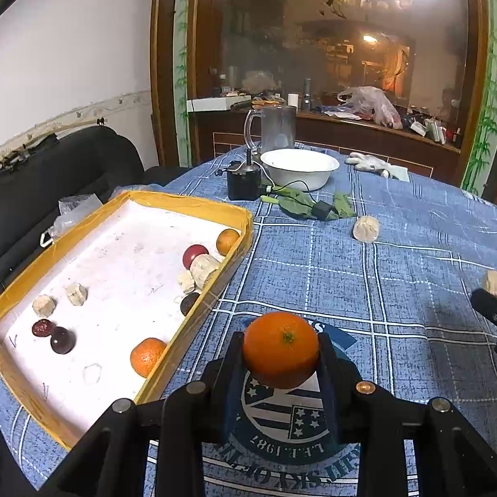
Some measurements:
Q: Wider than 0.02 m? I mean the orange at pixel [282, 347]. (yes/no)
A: yes
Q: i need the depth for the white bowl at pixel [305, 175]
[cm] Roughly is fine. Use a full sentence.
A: Measured from the camera, the white bowl at pixel [305, 175] is 42 cm away.
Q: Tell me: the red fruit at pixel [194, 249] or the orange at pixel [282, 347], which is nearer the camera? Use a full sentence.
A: The nearer to the camera, of the red fruit at pixel [194, 249] and the orange at pixel [282, 347], is the orange.
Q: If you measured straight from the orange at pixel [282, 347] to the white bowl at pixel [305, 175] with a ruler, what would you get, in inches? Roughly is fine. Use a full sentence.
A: The straight-line distance between the orange at pixel [282, 347] and the white bowl at pixel [305, 175] is 15 in.
